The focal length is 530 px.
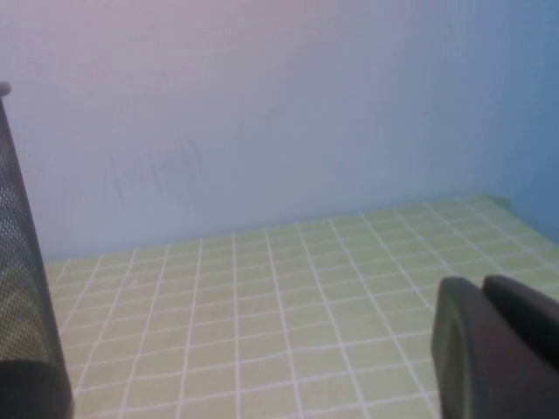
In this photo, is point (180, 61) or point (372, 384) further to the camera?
point (180, 61)

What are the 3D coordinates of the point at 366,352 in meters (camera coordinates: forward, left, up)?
(0.492, -0.082, -0.122)

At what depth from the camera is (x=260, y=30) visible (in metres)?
0.657

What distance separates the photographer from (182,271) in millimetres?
673

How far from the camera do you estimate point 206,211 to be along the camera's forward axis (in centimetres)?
73.7

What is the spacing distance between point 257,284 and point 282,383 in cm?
18.8

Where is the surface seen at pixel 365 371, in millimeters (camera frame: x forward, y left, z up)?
(467, -77, -132)

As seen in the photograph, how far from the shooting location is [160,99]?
2.229 ft

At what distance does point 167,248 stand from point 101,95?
0.224 meters

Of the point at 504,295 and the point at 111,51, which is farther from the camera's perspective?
the point at 111,51

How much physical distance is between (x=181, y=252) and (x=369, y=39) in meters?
0.374

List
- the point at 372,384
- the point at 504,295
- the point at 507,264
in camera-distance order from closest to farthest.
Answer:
the point at 504,295 → the point at 372,384 → the point at 507,264

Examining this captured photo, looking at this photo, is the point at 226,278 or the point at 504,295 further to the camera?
the point at 226,278

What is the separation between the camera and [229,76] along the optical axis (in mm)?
675

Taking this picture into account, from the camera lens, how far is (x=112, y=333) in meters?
0.544

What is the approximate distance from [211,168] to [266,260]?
5.80 inches

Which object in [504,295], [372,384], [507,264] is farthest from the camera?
[507,264]

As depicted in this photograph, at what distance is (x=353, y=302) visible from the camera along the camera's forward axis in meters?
0.577

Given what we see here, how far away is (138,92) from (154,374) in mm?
367

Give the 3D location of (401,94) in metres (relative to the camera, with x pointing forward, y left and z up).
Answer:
(0.701, -0.163, 0.166)

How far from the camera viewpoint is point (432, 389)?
43.8cm

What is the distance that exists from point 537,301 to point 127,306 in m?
0.545

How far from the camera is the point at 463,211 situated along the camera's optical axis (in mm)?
786
